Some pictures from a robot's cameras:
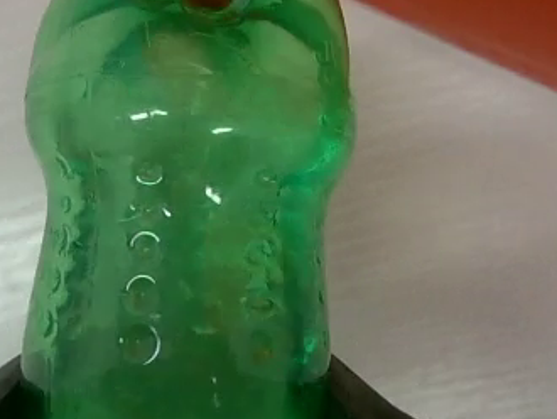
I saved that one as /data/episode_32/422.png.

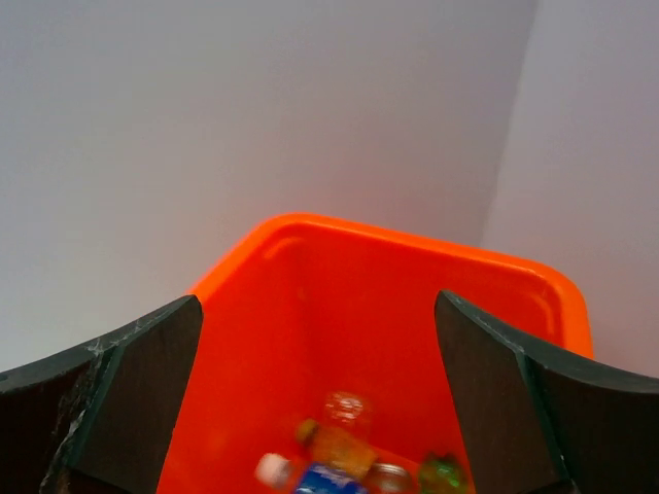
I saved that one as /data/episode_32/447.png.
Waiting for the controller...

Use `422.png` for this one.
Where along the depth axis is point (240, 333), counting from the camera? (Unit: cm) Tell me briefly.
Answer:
Point (240, 333) appears at a camera distance of 10.8 cm.
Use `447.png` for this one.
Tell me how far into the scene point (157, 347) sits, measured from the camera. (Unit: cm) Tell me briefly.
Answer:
Relative to the camera, point (157, 347) sits at a depth of 11.2 cm.
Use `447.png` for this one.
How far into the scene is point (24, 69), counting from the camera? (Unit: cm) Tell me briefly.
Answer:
Point (24, 69) sits 38.5 cm from the camera.
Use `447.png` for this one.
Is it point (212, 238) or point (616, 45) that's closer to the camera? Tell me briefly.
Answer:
From the camera's viewpoint, the closer of point (212, 238) and point (616, 45) is point (616, 45).
